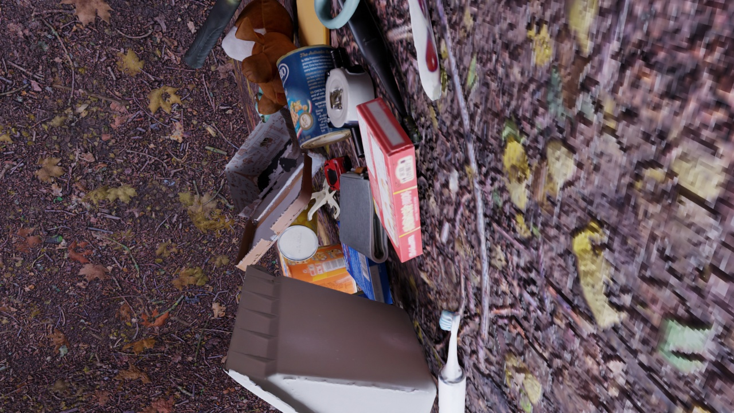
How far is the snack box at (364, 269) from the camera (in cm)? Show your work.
Opposite edges: (343, 243), (383, 302)
True size across the view: about 10.3 cm
Apparent size = sqrt((383 - 343)^2 + (302 - 243)^2) = 71 px
Focal length: about 530 px
Distance from the camera = focal length * true size / apparent size = 530 * 10.3 / 71 = 76.9 cm
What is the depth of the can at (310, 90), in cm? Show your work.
Opposite edges: (302, 47), (323, 146)
True size across the view: about 12.5 cm
Apparent size = sqrt((323 - 302)^2 + (146 - 47)^2) = 101 px
Distance from the camera = focal length * true size / apparent size = 530 * 12.5 / 101 = 65.6 cm
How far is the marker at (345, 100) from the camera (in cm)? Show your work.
Opposite edges: (338, 47), (362, 157)
True size across the view: about 13.1 cm
Apparent size = sqrt((362 - 338)^2 + (157 - 47)^2) = 113 px
Distance from the camera = focal length * true size / apparent size = 530 * 13.1 / 113 = 61.4 cm
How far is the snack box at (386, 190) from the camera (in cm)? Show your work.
Opposite edges: (379, 97), (410, 259)
True size across the view: about 15.6 cm
Apparent size = sqrt((410 - 379)^2 + (259 - 97)^2) = 165 px
Distance from the camera = focal length * true size / apparent size = 530 * 15.6 / 165 = 50.1 cm
